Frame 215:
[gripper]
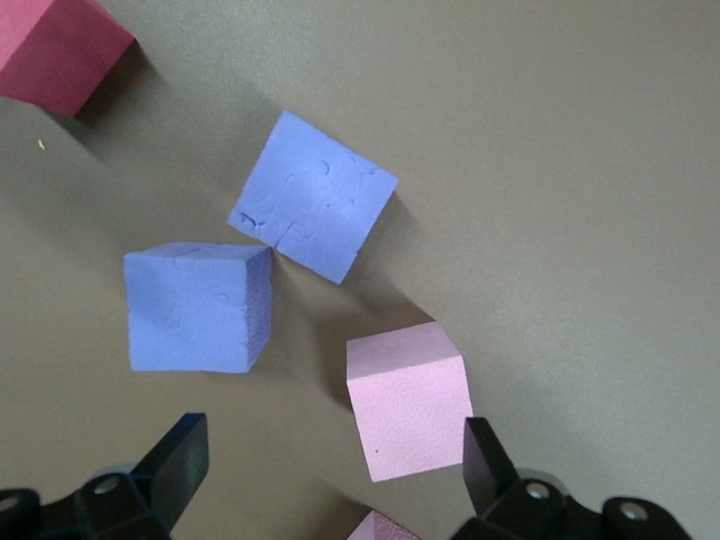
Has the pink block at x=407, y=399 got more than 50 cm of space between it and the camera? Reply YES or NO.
NO.
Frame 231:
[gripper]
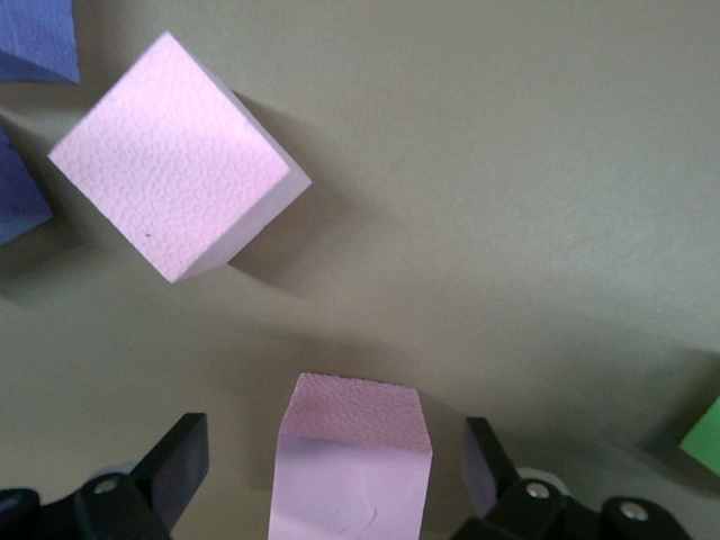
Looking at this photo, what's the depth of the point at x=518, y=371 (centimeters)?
It's 22.3 cm away.
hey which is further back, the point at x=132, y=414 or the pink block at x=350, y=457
It would be the point at x=132, y=414.
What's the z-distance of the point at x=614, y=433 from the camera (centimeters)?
Roughly 22.8 cm.
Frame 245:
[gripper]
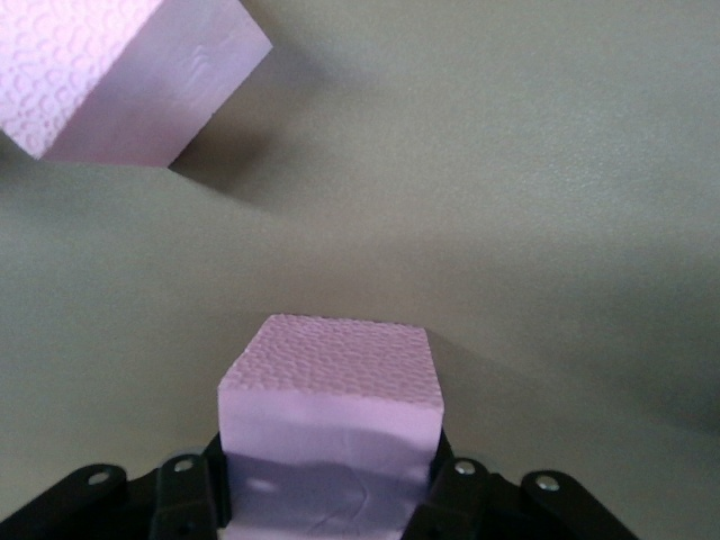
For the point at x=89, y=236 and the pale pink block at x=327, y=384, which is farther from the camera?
The point at x=89, y=236 is further.
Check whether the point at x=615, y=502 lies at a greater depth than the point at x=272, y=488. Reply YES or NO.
YES.
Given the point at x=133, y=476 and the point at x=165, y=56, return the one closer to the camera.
the point at x=165, y=56
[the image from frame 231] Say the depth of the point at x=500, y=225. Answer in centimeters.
I'd estimate 21.1 cm.
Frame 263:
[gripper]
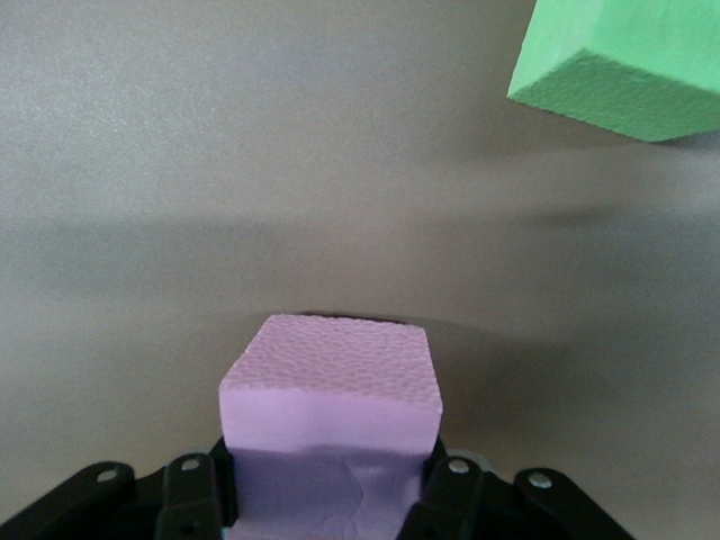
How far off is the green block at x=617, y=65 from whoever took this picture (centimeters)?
11.5 cm.
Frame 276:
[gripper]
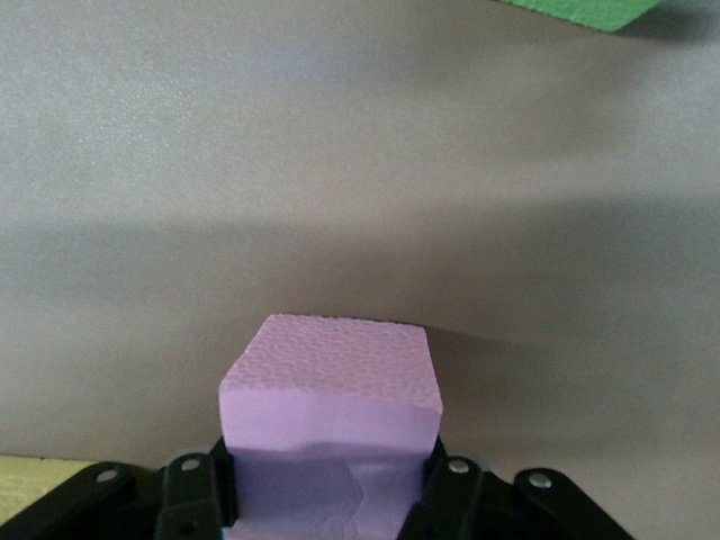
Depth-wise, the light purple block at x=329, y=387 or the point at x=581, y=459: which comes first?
The light purple block at x=329, y=387 is closer.
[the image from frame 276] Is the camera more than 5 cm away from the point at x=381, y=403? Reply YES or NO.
YES.
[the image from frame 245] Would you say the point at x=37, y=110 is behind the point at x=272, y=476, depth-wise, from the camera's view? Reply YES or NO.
NO.
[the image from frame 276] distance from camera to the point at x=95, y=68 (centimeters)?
It's about 14.9 cm away.
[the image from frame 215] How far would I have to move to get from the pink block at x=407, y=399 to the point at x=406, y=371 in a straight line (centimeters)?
roughly 1.5 cm
